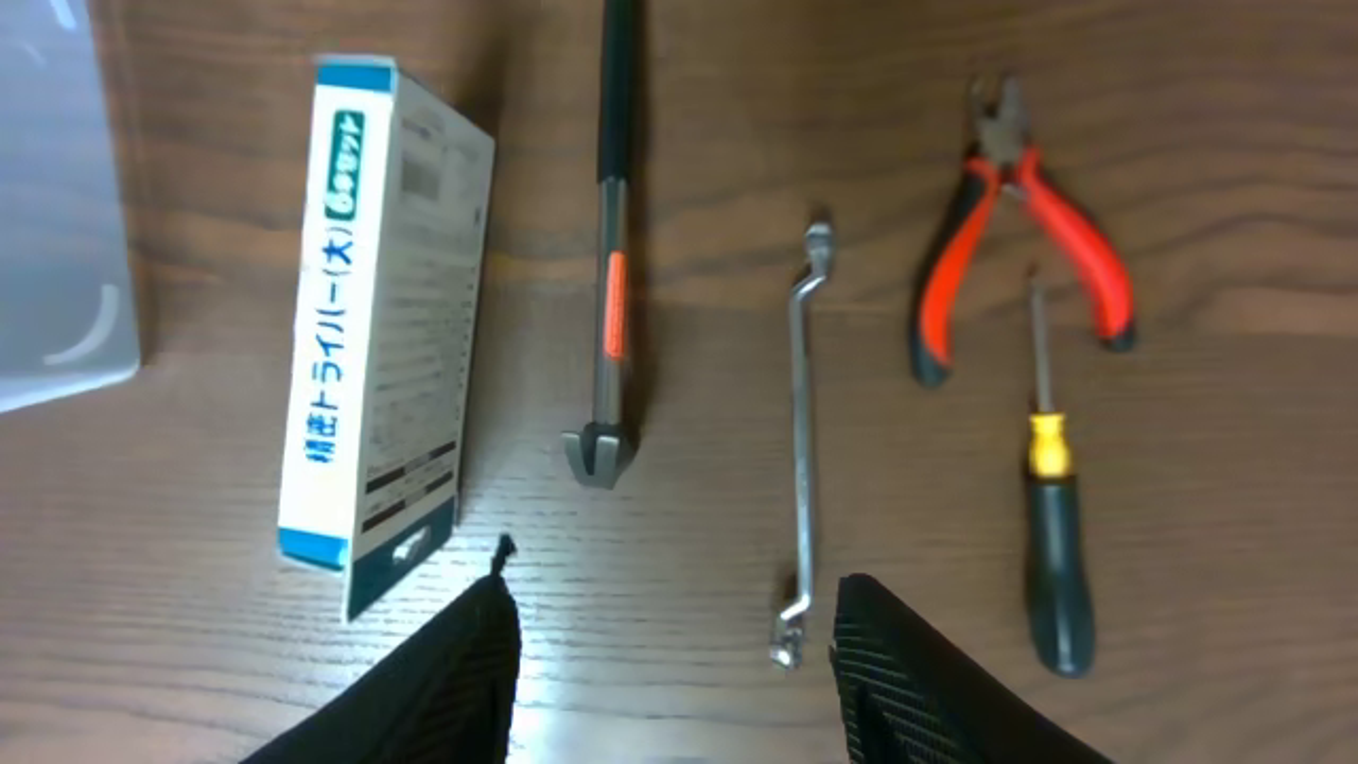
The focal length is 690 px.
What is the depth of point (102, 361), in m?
0.255
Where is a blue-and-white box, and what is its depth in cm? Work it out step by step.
Pixel: (382, 330)
Edge pixels: (363, 609), (408, 76)
Size in pixels = √((408 - 363)² + (609 - 76)²) = 535 px
True size ≈ 14.6 cm
Depth = focal length · true size / size in pixels = 690 · 14.6 / 535 = 18.8 cm
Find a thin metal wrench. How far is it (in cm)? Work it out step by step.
Pixel: (803, 433)
Edge pixels: (789, 669), (815, 216)
Size in pixels = √((815 - 789)² + (669 - 216)²) = 454 px
True size ≈ 16.8 cm
Depth = focal length · true size / size in pixels = 690 · 16.8 / 454 = 25.5 cm
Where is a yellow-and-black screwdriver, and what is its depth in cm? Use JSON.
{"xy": [1053, 529], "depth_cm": 24.9}
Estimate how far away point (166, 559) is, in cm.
26.4
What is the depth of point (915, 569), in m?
0.267
